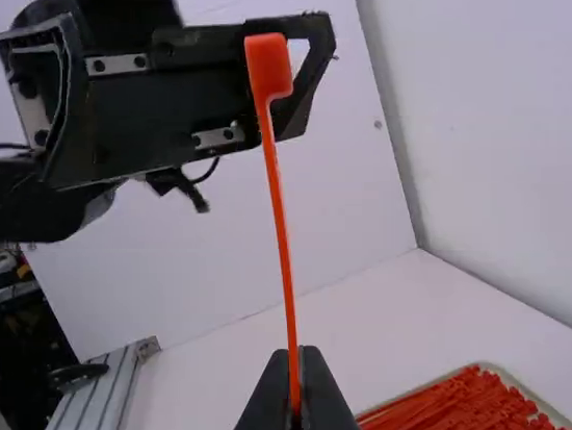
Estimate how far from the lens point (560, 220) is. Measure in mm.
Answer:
~541 millimeters.
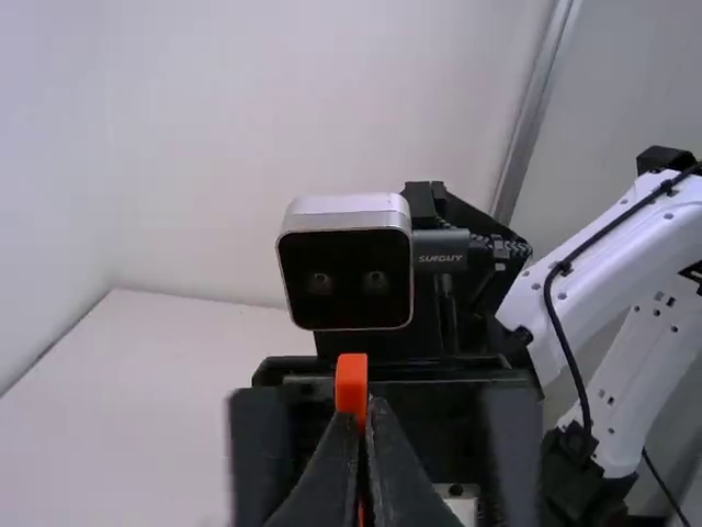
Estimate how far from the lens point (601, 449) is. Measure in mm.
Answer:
~402 millimeters.
